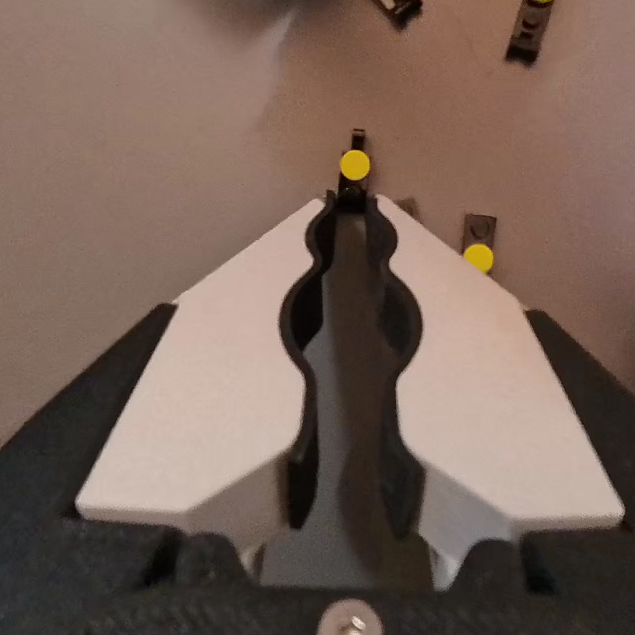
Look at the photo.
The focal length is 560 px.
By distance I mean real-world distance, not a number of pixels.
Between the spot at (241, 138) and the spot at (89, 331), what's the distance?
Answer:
7.2 centimetres
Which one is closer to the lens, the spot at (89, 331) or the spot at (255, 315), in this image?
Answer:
the spot at (255, 315)
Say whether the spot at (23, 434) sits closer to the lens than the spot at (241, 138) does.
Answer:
yes
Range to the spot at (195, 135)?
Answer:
15.8 centimetres
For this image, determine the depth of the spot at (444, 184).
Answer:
14.9 centimetres
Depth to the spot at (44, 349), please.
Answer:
17.3 centimetres
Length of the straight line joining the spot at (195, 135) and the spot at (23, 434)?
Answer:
10.5 centimetres
